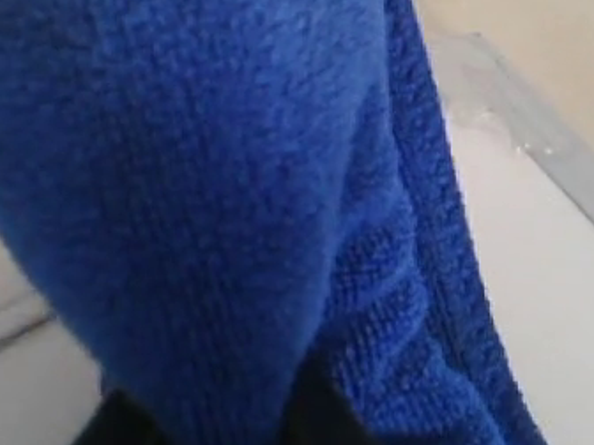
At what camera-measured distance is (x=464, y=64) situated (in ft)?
0.702

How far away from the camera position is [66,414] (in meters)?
0.151

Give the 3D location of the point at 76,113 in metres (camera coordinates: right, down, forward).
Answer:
(-0.020, -0.010, 0.076)

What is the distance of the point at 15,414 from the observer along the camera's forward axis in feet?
0.485

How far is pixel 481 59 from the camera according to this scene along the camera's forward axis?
0.217 m

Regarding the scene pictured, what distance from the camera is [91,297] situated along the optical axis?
84 mm

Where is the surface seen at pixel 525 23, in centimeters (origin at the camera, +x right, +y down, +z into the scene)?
(6.1, -5.3, 23.6)

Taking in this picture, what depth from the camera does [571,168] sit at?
20.8cm

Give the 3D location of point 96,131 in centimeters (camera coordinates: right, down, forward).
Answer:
(-1.8, -0.8, 7.7)

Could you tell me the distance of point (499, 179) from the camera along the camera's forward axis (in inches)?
7.83

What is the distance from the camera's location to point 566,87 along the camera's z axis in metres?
0.226

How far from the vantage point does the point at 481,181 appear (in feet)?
0.647
